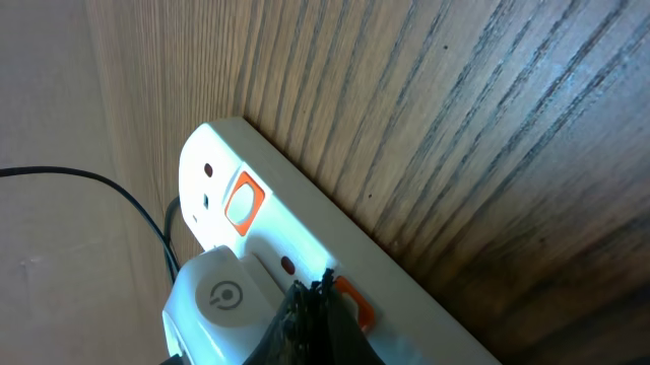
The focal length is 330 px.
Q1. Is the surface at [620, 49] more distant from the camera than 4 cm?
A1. Yep.

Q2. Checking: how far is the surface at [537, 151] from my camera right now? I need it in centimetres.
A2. 6.9 cm.

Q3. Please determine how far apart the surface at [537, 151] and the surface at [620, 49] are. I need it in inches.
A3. 0.9 in.

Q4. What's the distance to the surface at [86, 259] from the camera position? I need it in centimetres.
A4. 49.9 cm.

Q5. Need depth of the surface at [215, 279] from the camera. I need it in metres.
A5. 0.101 m.

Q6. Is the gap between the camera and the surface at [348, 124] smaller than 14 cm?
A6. Yep.

